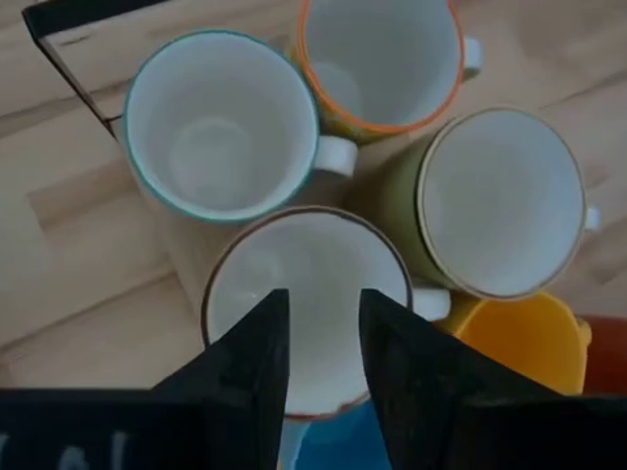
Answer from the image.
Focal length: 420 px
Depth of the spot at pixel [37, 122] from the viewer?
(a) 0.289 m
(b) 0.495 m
a
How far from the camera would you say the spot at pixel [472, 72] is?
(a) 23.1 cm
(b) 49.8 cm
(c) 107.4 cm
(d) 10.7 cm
a
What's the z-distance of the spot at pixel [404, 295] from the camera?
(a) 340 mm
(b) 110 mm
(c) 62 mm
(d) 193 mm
d
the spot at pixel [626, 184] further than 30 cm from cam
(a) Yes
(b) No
a
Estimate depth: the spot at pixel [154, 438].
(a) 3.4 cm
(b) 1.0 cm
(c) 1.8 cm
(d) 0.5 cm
a
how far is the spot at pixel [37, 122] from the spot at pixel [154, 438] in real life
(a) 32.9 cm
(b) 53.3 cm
a
